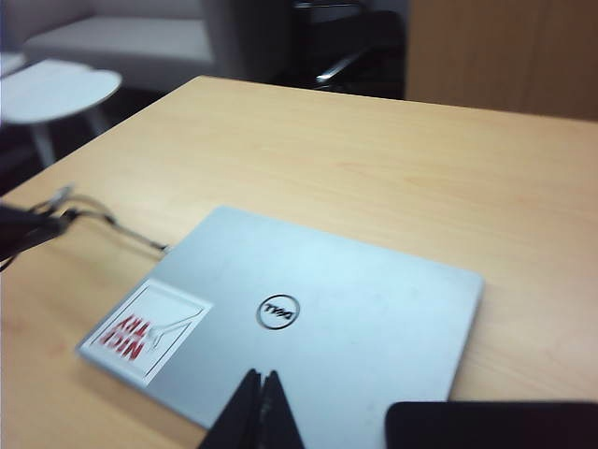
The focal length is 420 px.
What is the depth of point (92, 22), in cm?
294.9
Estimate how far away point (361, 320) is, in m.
0.38
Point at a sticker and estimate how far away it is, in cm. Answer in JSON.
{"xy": [137, 339], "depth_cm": 39.9}
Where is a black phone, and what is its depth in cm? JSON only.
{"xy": [416, 425], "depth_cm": 29.7}
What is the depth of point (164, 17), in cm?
281.3
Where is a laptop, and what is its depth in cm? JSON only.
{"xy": [360, 325], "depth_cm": 37.8}
